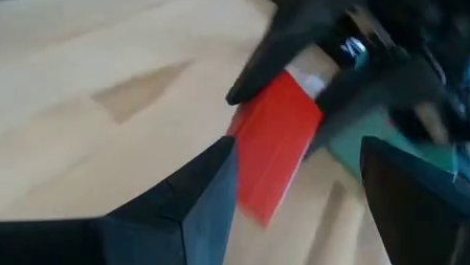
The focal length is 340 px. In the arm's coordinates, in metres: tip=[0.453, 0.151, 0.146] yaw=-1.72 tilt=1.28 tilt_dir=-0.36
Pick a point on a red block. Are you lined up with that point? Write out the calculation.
Red block: pixel (277, 120)
Spot straight below the gripper: (265, 183)
Error right in the picture ≈ -0.001 m
Error up in the picture ≈ 0.024 m
Picture right, in the arm's axes = (cos(yaw), sin(yaw)) = (cos(-1.72), sin(-1.72)) = (-0.149, -0.989)
Picture up, in the arm's axes = (-sin(yaw), cos(yaw)) = (0.989, -0.149)
Move = error right × picture right + error up × picture up = -0.001 × (-0.149, -0.989) + 0.024 × (0.989, -0.149) = (0.024, -0.003) m
Goal = tip + move = (0.453, 0.151) + (0.024, -0.003) = (0.477, 0.148) m
Distance to move = √(0.024² + (-0.003)²) = 0.024 m
Lined up (within 0.02 m)? 0.024 ≥ 0.02, so no
